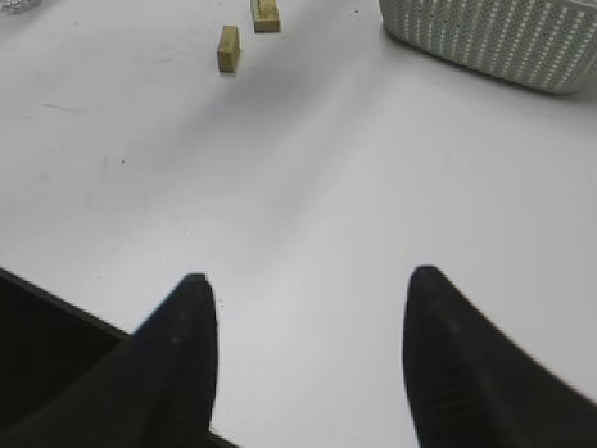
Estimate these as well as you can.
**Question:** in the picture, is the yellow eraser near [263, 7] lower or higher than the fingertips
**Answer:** higher

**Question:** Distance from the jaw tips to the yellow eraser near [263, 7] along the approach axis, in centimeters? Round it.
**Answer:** 44

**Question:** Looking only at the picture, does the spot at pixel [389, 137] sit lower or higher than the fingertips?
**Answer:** higher

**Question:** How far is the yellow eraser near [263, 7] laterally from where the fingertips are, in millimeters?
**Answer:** left by 33

